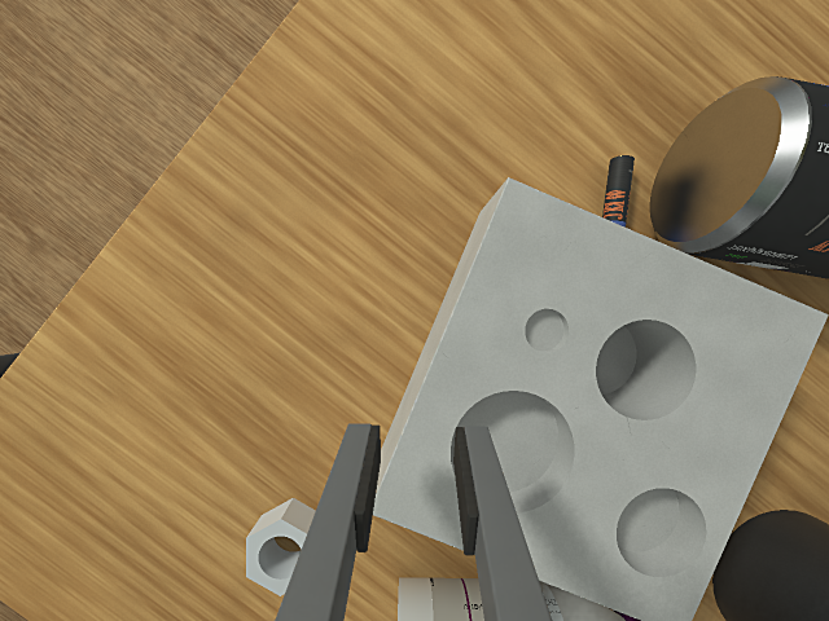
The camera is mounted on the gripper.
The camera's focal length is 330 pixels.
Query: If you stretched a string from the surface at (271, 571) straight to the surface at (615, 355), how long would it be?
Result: Approximately 19 centimeters.
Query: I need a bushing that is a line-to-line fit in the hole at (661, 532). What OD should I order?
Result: Approximately 3 centimeters.
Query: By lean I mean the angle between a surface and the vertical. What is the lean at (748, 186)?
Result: Approximately 0°.
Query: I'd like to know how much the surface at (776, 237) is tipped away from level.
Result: Approximately 58°.
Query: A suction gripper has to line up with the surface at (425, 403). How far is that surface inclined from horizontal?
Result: Approximately 0°.
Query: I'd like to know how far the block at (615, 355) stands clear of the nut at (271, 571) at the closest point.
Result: Approximately 4 centimeters.
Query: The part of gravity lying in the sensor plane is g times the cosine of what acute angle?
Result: Approximately 88°.
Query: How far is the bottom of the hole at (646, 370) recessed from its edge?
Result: Approximately 3 centimeters.
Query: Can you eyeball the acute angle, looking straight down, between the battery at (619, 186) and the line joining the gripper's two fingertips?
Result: Approximately 85°.
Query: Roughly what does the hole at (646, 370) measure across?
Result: Approximately 4 centimeters.
